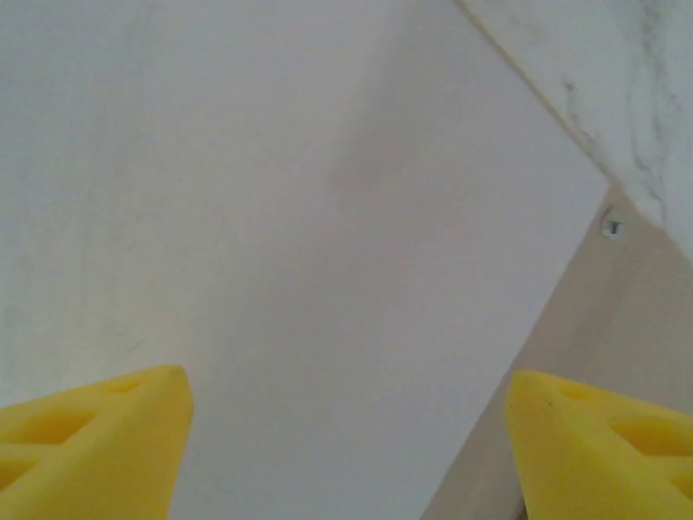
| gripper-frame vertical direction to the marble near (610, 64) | up |
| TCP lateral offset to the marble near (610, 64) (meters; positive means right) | +0.09 |
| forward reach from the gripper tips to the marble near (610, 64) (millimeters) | 99 |
